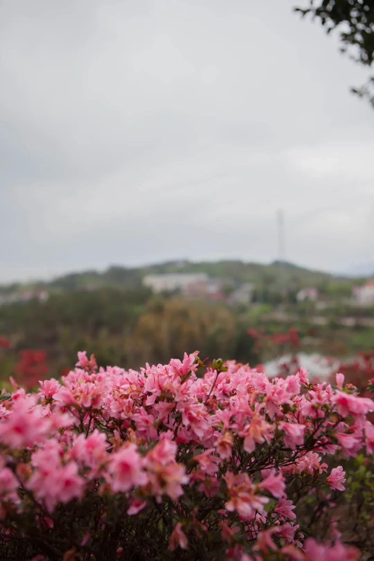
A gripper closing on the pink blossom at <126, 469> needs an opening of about 0.048 m.
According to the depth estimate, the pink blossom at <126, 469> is 0.421 m from the camera.
